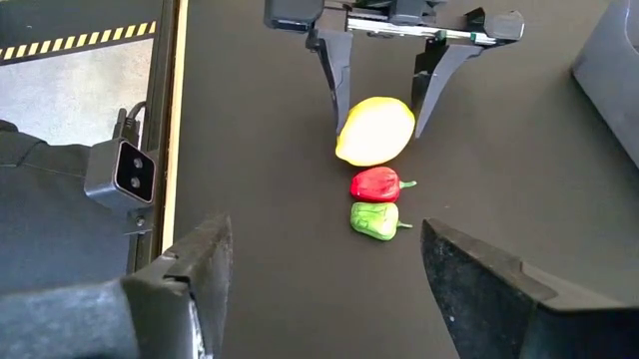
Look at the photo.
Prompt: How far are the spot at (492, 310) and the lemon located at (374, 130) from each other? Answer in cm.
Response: 19 centimetres

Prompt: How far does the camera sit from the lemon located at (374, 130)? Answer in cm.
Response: 25 centimetres

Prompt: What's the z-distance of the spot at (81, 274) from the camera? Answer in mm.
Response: 272 millimetres

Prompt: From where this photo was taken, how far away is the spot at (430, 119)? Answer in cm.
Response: 30 centimetres

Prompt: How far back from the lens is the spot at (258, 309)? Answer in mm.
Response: 244 millimetres

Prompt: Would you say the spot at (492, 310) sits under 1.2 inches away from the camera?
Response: no

